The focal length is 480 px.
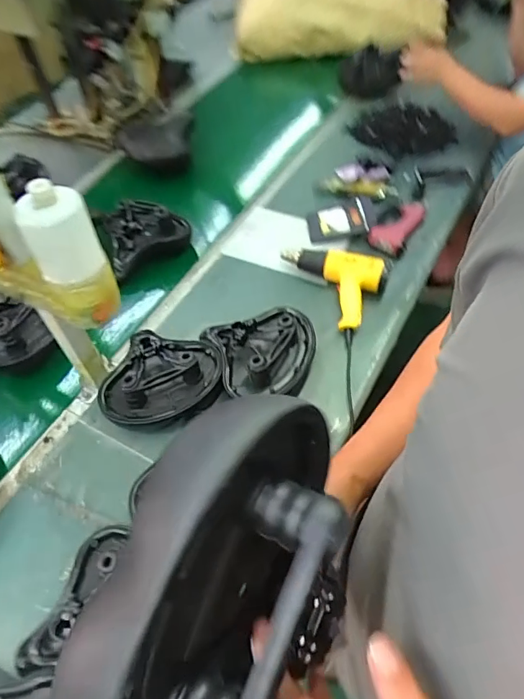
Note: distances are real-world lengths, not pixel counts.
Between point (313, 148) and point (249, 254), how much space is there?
599mm

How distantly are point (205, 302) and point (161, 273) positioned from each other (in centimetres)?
18.4

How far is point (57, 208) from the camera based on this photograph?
0.66 m

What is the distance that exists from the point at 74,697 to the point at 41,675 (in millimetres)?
575

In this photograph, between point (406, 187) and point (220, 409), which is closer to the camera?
point (220, 409)

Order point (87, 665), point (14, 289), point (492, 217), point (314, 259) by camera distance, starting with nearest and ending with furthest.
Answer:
point (87, 665)
point (492, 217)
point (14, 289)
point (314, 259)

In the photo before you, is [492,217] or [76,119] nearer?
[492,217]

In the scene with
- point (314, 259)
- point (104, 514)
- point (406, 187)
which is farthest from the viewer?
point (406, 187)

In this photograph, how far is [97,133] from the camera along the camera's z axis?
1.49m

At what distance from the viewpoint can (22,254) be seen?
723 millimetres

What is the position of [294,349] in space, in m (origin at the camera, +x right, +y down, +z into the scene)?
(0.069, -0.001, 1.015)

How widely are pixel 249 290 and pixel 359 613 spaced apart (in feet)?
2.97

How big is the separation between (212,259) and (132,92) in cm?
65.9

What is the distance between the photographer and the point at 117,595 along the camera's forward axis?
254mm

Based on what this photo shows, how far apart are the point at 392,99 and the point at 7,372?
161.5 cm

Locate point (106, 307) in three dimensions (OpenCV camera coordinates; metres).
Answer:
(-0.265, -0.072, 0.814)

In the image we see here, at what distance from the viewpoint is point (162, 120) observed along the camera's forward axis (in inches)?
65.75

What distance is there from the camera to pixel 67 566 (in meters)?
0.82

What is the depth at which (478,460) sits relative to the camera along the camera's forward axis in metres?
0.28

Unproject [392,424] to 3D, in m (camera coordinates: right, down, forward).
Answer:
(0.131, 0.076, 0.482)

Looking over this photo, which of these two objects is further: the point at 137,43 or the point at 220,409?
the point at 137,43

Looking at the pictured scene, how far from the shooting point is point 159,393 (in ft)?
3.06

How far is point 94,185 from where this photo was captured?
5.241 feet
